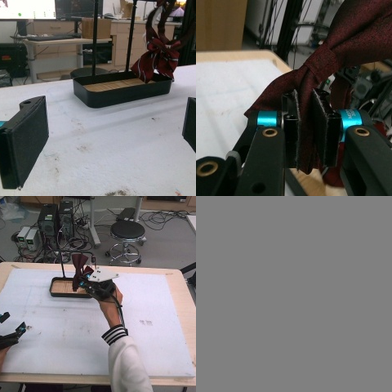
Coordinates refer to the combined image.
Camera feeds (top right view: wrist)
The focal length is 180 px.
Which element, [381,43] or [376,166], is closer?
[376,166]

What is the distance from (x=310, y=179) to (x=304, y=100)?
0.690 ft

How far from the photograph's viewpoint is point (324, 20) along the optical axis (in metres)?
2.953

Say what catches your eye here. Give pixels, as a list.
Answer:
- bow tie [358,45]

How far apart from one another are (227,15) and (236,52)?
1.384 meters

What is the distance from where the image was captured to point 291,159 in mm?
80

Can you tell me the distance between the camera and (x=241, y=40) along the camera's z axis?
6.373ft

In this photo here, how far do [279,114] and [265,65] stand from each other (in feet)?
1.519

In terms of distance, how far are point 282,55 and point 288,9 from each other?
33.6 centimetres

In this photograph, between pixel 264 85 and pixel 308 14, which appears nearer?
pixel 264 85

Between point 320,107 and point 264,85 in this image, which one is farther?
point 264,85

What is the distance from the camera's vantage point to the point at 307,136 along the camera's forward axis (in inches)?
3.70

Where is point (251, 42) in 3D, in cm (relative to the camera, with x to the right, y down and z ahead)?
(-54.1, -70.2, 220.0)

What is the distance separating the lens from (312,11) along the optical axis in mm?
2249

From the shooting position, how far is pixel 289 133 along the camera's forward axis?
0.255 ft

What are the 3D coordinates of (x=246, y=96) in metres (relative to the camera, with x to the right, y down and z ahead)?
(-0.104, -0.003, 0.386)

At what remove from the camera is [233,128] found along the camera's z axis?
0.307m

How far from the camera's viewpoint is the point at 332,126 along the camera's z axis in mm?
76
